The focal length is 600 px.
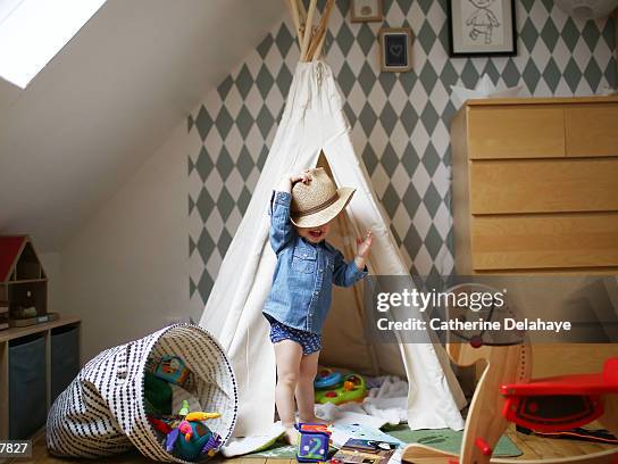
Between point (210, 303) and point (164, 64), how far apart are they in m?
1.19

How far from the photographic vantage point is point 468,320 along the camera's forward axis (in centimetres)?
239

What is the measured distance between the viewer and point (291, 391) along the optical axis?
2.37 metres

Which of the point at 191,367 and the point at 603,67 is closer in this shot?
the point at 191,367

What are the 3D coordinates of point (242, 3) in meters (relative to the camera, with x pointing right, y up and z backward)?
(-0.35, 1.21, -3.18)

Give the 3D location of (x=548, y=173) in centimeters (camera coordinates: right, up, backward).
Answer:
(119, 29, -300)

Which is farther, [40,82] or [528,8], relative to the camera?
[528,8]

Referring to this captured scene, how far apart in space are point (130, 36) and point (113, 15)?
0.76 feet

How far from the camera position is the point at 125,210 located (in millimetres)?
3542

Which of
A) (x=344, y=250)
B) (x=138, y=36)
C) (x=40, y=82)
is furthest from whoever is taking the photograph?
(x=344, y=250)

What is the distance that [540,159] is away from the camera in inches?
119

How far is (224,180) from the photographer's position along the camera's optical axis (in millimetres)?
3544

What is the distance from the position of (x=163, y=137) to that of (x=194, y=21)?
0.82 meters

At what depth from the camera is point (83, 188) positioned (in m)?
3.13

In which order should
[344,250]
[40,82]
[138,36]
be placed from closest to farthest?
[40,82] → [138,36] → [344,250]

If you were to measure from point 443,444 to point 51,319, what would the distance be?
1804 millimetres

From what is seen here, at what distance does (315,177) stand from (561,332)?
1.52 metres

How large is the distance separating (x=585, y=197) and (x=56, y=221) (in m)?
2.72

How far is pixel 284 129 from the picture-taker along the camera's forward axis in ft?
9.36

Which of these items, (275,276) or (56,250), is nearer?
(275,276)

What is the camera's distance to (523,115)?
301cm

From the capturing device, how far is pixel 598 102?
301 cm

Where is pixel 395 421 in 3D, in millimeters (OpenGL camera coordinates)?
(363, -791, -2515)
